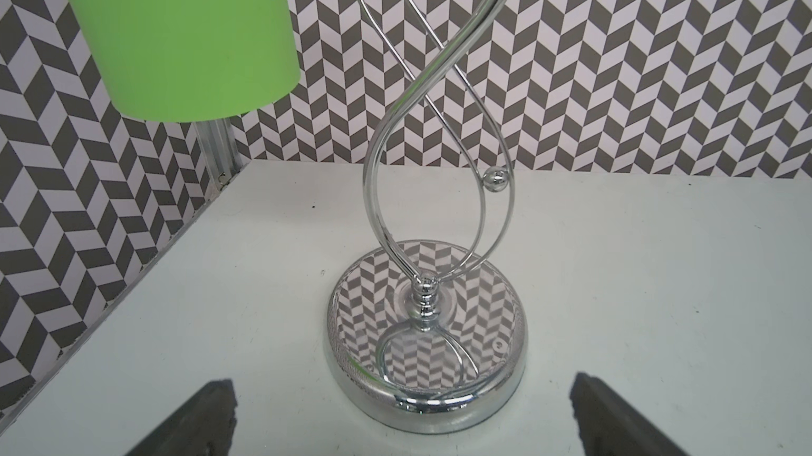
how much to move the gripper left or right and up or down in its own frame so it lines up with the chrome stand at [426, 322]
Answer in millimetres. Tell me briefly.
Shift 30 mm to the right and 106 mm down.

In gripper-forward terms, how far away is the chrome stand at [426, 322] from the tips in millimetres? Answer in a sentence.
Moving straight along its axis, the tool tip reaches the level of the chrome stand at [426, 322] after 121 mm.

